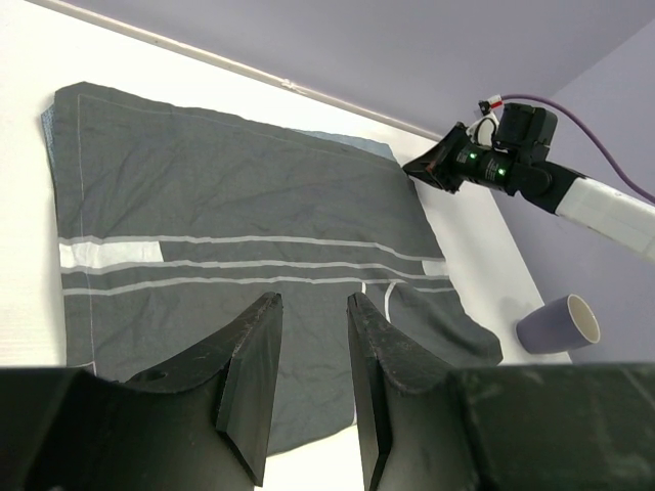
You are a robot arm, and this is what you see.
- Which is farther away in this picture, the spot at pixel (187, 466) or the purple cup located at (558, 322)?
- the purple cup located at (558, 322)
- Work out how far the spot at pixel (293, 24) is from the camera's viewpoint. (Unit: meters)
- 0.599 meters
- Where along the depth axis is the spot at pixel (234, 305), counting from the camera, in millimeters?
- 414 millimeters
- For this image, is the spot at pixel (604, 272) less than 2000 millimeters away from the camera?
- yes
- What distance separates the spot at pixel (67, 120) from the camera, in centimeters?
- 41.6 centimeters
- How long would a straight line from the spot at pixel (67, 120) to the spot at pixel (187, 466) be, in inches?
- 18.5 inches
